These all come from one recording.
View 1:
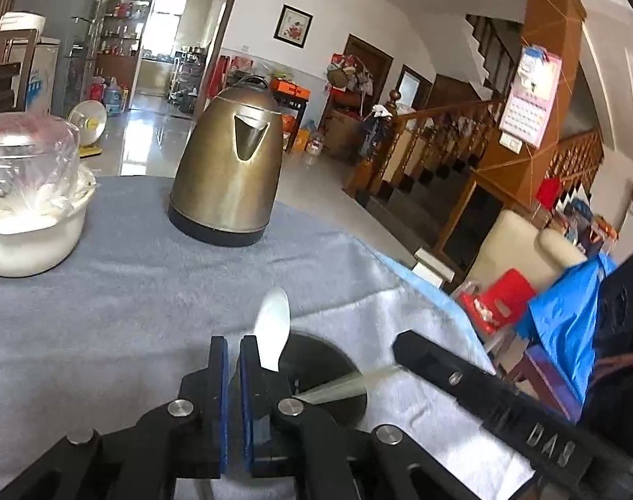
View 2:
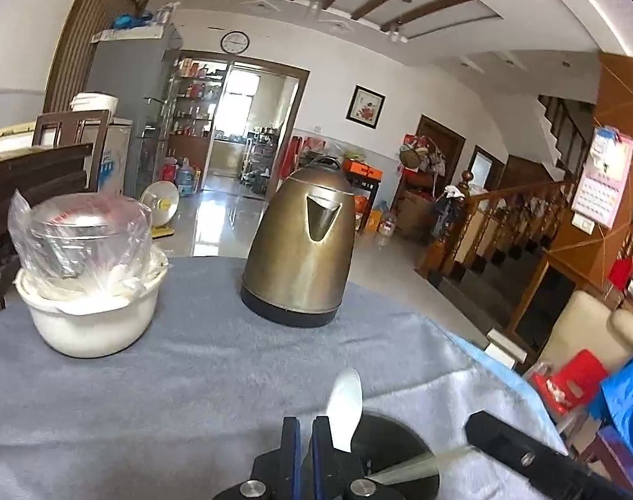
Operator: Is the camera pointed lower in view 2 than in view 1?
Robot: No
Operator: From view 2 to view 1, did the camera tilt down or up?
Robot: Down
